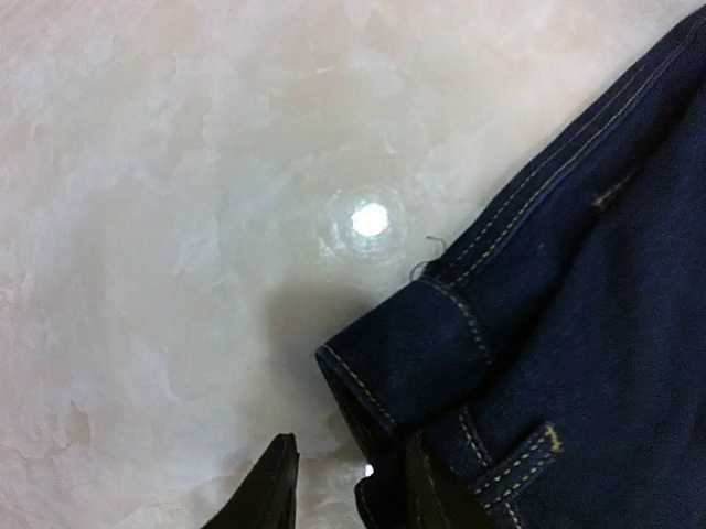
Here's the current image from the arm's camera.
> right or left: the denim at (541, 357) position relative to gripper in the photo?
Right.
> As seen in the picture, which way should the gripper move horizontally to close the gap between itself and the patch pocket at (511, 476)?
Right.
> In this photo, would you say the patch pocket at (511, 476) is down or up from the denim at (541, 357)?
Down.
